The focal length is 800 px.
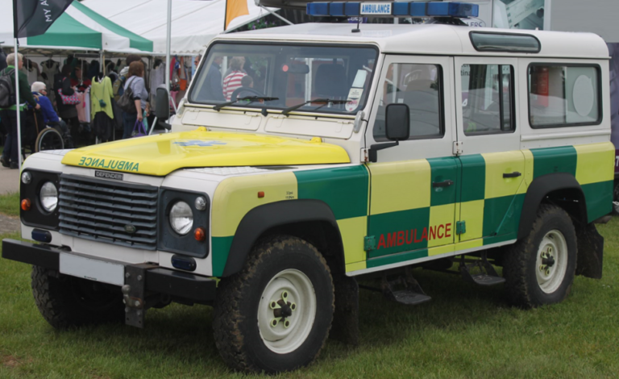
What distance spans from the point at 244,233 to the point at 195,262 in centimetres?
31

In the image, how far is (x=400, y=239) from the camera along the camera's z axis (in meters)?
5.39

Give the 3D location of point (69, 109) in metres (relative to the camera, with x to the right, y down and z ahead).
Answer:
(-5.22, -1.75, 17.36)

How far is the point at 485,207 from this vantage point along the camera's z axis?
237 inches

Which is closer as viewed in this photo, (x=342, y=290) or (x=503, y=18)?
(x=342, y=290)

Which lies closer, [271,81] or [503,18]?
[271,81]

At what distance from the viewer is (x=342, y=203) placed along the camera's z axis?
492 centimetres

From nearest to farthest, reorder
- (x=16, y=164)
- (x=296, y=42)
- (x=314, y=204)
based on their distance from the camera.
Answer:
(x=314, y=204) < (x=296, y=42) < (x=16, y=164)

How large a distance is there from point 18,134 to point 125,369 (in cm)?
792

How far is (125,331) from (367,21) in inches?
146

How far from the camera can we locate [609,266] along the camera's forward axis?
26.8 ft

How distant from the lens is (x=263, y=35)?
595 centimetres

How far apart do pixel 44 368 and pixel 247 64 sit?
8.42 feet

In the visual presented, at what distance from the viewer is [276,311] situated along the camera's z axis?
15.5 feet

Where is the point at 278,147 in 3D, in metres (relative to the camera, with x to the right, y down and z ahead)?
(-0.20, -0.27, 5.11)

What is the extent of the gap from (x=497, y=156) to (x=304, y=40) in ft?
5.66

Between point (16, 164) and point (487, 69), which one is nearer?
point (487, 69)

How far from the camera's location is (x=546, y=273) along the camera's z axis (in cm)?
682

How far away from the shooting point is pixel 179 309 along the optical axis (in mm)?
6246

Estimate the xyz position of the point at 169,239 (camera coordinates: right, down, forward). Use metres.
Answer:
(-0.78, 0.28, 4.43)

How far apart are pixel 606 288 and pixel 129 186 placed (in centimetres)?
485

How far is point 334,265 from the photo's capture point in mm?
5172

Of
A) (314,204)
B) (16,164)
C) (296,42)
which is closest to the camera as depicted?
(314,204)
